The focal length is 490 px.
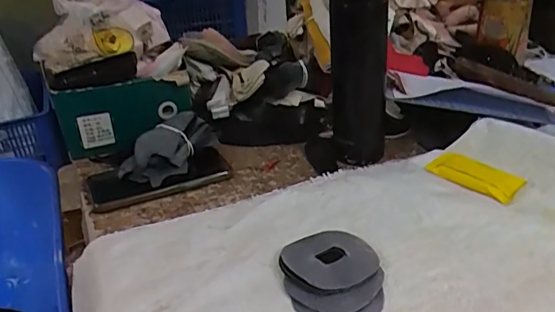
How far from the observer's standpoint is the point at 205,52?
843mm

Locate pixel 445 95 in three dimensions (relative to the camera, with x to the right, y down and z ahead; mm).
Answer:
(221, -80, 652)

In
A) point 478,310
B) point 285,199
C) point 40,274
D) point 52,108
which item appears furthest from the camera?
point 52,108

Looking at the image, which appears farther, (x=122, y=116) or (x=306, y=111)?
(x=306, y=111)

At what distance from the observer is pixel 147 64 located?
75.1 cm

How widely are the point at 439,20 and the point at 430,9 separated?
2.6 centimetres

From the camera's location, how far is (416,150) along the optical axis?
2.120ft

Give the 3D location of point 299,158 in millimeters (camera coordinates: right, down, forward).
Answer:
(29, 4, 650)

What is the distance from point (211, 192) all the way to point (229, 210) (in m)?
0.044

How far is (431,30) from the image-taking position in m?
0.852

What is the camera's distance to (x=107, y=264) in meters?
0.462

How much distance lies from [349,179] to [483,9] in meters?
0.432

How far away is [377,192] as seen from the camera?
0.550 meters

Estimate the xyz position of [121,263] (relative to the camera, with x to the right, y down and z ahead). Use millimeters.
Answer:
(-145, 100, 460)

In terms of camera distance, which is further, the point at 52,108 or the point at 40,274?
the point at 52,108

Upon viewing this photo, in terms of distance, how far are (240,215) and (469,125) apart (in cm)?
31.1

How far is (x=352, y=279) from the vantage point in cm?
42.4

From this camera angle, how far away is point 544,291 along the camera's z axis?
402 mm

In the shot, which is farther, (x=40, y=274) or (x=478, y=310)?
(x=40, y=274)

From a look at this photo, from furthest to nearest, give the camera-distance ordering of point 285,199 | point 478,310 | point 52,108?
point 52,108
point 285,199
point 478,310

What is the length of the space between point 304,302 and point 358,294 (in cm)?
4.6

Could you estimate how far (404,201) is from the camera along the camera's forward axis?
20.97 inches

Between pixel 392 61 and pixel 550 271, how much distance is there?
426 mm
